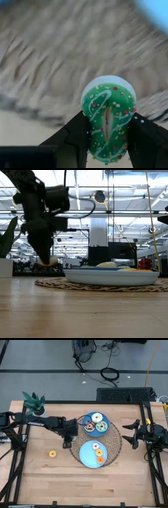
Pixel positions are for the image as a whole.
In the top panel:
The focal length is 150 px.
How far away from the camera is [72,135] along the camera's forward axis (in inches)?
2.59

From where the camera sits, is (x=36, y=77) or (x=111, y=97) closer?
(x=111, y=97)

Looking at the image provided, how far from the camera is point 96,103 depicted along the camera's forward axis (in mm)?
84

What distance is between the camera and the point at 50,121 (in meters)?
0.145

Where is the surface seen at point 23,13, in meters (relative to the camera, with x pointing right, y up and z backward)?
(-0.056, 0.065, -0.143)

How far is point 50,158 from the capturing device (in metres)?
0.035

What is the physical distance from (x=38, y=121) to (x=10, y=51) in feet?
0.232

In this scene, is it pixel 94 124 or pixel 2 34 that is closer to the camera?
pixel 94 124

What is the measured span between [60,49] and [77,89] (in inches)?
1.61

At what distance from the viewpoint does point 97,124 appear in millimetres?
86

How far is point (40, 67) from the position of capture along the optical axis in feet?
0.474

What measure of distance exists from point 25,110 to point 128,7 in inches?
5.41

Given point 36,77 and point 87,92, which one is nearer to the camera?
point 87,92

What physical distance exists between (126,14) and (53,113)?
4.57 inches

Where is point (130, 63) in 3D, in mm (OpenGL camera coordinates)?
(45, 19, -143)

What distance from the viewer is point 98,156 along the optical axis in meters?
0.088

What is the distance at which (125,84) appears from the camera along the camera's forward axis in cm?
8.7
